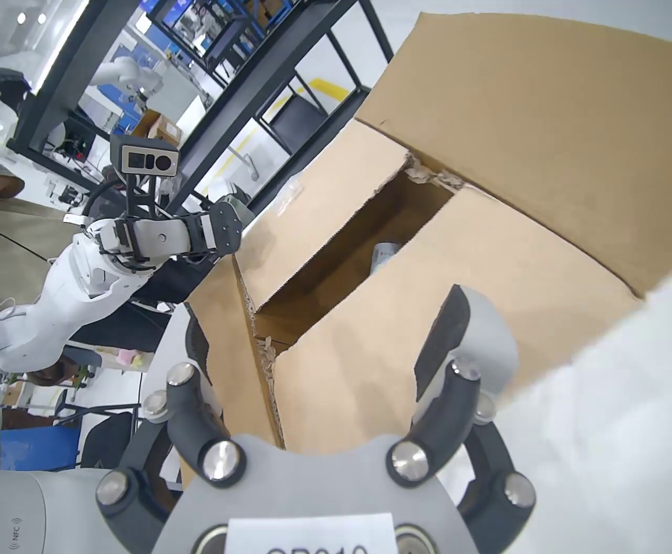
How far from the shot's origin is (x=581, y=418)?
0.209 metres

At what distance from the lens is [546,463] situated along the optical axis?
0.213 m

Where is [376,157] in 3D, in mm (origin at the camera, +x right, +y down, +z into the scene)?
(45, -116, 245)

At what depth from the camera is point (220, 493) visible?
0.203 ft

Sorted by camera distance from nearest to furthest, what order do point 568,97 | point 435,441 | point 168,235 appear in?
point 435,441 < point 568,97 < point 168,235

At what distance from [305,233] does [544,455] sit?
1.004 ft

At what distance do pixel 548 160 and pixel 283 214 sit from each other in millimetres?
250

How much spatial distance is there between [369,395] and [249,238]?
25.1 centimetres

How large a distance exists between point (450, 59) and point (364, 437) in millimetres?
317

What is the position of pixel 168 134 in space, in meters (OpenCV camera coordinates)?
(-0.888, -0.788, 1.350)

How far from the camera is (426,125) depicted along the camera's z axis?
0.719ft

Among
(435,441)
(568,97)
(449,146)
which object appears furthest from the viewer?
(449,146)

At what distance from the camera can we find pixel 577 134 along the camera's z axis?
135 millimetres

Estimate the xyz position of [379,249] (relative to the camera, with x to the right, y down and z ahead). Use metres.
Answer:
(0.067, -0.035, 0.348)

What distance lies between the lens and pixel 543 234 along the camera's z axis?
141 mm

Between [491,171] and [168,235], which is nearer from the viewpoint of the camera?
[491,171]

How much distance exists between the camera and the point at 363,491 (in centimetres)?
6.0

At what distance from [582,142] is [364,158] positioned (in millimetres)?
170

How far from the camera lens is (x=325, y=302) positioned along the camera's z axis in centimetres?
42.8

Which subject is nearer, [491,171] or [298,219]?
[491,171]

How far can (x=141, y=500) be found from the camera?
0.204 feet

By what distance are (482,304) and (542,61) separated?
200mm

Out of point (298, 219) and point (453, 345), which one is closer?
point (453, 345)
